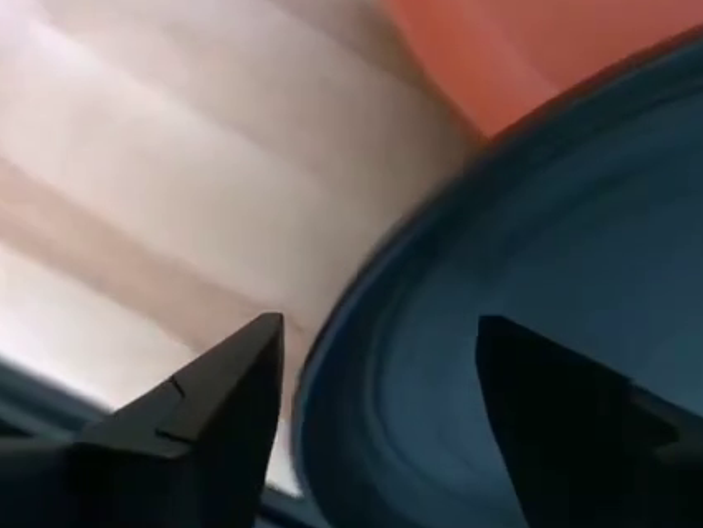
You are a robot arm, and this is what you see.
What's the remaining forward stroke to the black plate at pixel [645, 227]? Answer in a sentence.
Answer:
The approach depth from the fingertips to the black plate is about 2.5 centimetres.
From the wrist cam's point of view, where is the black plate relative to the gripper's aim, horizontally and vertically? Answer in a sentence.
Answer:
Relative to where the gripper currently aims, the black plate lies 6.4 centimetres to the right and 1.4 centimetres up.
